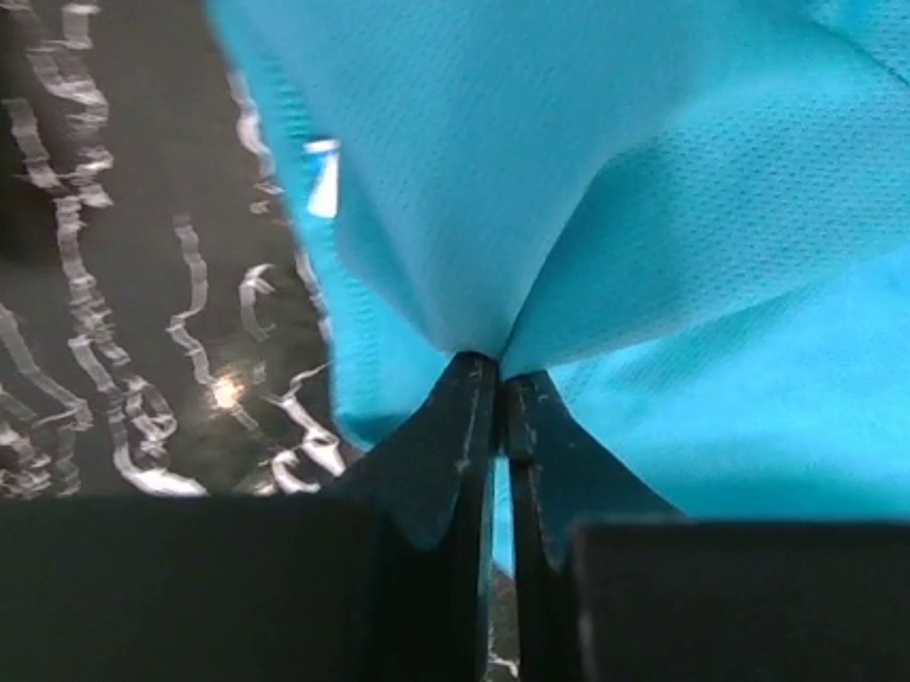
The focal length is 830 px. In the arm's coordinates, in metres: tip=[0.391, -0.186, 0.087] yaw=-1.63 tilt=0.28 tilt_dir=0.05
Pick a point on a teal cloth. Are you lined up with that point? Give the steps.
Teal cloth: pixel (749, 69)
Where the gripper would land: (506, 360)
Error right in the image ≈ 0.046 m
Error up in the image ≈ 0.038 m
Image right, in the arm's axes = (cos(yaw), sin(yaw)) = (cos(-1.63), sin(-1.63)) = (-0.059, -0.998)
Image up, in the arm's axes = (-sin(yaw), cos(yaw)) = (0.998, -0.059)
Move = error right · image right + error up · image up = 0.046 · (-0.059, -0.998) + 0.038 · (0.998, -0.059) = (0.035, -0.048) m
Target = tip + move = (0.391, -0.186) + (0.035, -0.048) = (0.426, -0.234) m
Length of the move = √(0.035² + (-0.048)²) = 0.059 m
Lined up (within 0.02 m)? 0.059 ≥ 0.02, so no
